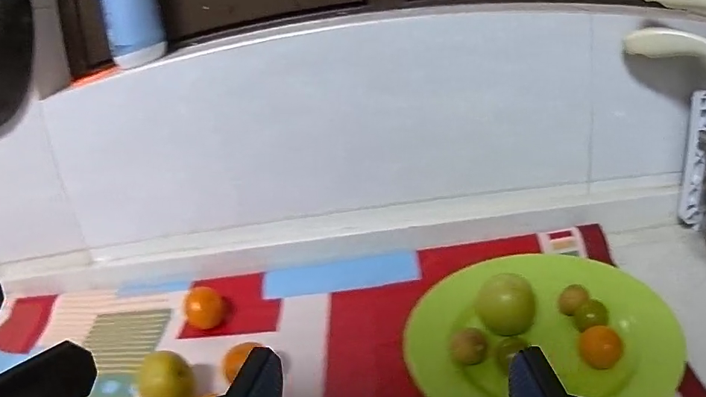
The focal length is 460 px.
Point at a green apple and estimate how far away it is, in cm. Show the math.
Position in the image: (506, 301)
Edge pixels: (498, 335), (514, 274)
Apparent size = sqrt((514 - 498)**2 + (335 - 274)**2) = 63 px
Real size ~ 4.9 cm
Distance from the camera = focal length * real size / apparent size = 460 * 4.9 / 63 = 35.8 cm
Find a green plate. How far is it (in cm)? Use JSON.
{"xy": [650, 315], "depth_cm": 33.4}
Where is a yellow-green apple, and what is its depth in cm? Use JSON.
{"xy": [167, 380], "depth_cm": 30.1}
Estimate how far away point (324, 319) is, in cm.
41.0
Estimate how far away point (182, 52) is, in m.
0.404
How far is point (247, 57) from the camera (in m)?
0.390
